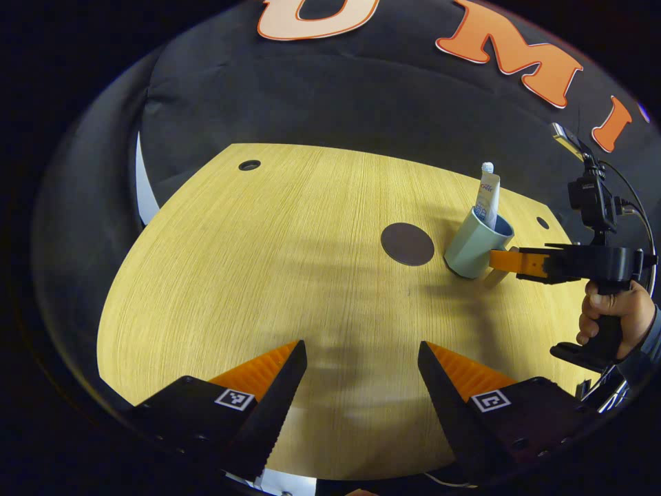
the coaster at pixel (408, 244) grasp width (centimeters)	8.8
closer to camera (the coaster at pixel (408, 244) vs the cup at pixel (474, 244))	cup
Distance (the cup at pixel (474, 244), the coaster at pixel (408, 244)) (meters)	0.100
